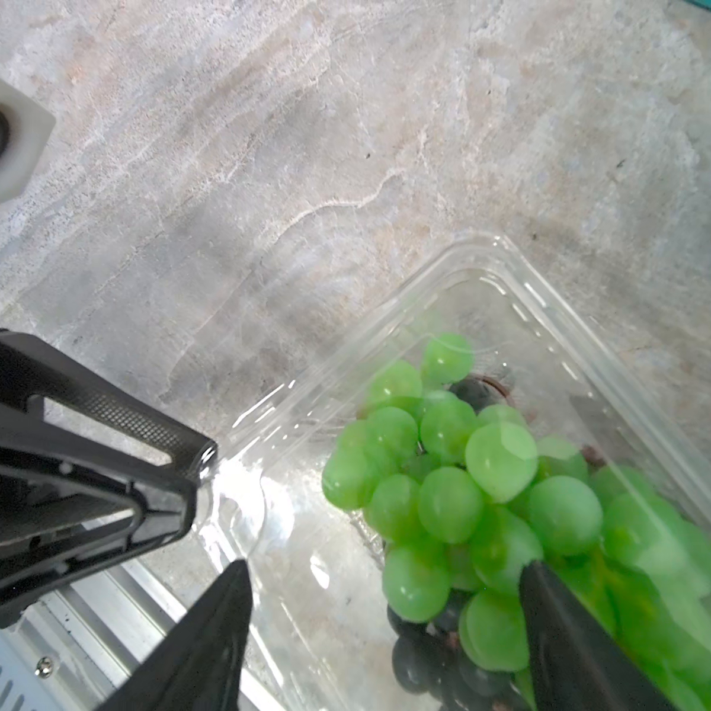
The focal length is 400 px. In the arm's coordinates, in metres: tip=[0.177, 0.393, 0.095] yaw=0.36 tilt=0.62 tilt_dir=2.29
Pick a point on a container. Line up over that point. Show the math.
Container: at (323, 638)
Going straight down, the gripper lands at: (451, 500)
Offset right in the image ≈ -0.059 m
Offset up in the image ≈ -0.061 m
Image right, in the arm's axes = (cos(yaw), sin(yaw)) = (cos(0.36), sin(0.36)) = (0.936, 0.352)
Image up, in the arm's axes = (-sin(yaw), cos(yaw)) = (-0.352, 0.936)
Move = offset right × image right + offset up × image up = -0.059 × (0.936, 0.352) + (-0.061) × (-0.352, 0.936) = (-0.034, -0.078) m
Goal = tip + move = (0.177, 0.393) + (-0.034, -0.078) = (0.143, 0.315) m
Length of the move = √((-0.034)² + (-0.078)²) = 0.085 m
Lined up to begin with (within 0.02 m)? 0.085 ≥ 0.02, so no
